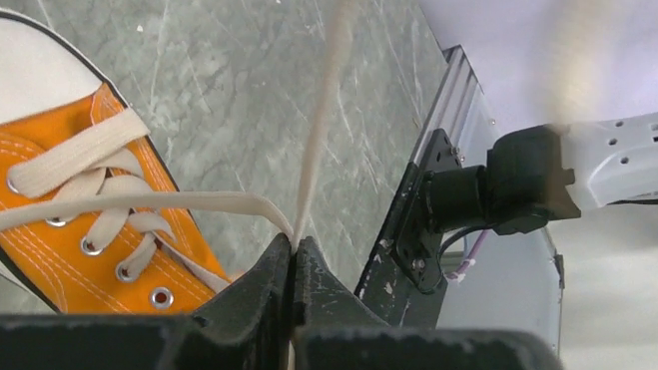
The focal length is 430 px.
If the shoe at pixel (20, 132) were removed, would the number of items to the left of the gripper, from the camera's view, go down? yes
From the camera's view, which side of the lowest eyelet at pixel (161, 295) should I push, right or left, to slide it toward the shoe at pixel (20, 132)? right
